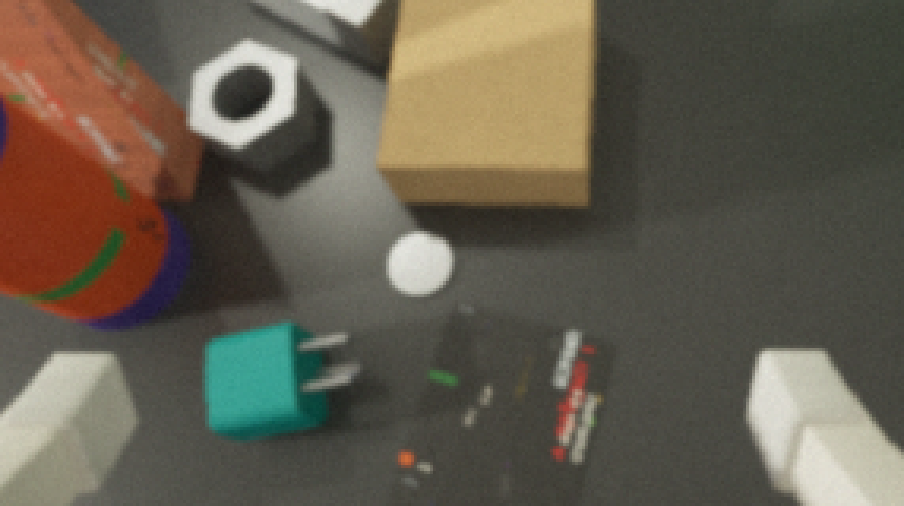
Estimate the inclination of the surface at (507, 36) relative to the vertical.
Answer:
90 degrees
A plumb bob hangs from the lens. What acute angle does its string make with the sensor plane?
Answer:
67 degrees
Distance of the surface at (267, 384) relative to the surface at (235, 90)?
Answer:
120 mm
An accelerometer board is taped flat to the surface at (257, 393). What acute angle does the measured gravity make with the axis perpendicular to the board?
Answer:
2 degrees
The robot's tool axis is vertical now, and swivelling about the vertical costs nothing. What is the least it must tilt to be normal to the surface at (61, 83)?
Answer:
76 degrees
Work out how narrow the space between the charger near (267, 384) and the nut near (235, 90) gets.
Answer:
67 mm
